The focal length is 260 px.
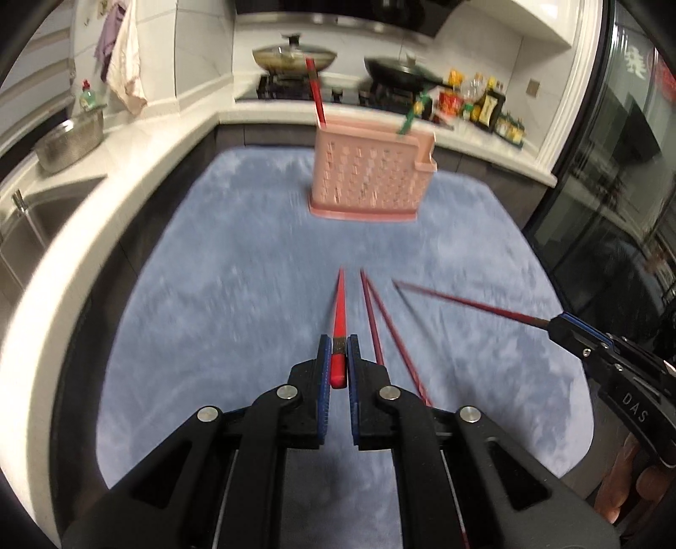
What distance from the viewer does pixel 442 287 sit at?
34.2cm

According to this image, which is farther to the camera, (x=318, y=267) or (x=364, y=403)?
(x=318, y=267)

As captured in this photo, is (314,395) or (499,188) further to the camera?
(499,188)

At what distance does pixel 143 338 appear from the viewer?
0.23 m

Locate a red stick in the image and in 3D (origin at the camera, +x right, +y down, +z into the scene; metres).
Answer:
[316, 95], at (-0.031, -0.247, 0.297)

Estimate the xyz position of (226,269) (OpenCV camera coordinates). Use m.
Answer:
(-0.142, -0.006, 0.309)

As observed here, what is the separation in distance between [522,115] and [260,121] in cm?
125.9

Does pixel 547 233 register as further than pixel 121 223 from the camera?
Yes

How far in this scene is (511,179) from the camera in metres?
0.81

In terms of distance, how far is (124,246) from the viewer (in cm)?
31.5

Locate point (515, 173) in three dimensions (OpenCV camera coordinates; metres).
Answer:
(0.694, -0.396, 0.790)

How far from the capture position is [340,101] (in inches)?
28.64

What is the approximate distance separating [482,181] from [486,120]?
1.206 ft

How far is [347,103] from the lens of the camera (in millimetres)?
734

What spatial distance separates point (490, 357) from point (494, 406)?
0.07 m

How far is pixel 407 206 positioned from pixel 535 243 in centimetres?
109.0

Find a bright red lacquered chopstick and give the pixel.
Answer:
(339, 312)

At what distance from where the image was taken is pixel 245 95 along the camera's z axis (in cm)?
68.3

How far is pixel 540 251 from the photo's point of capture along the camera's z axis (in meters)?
1.00
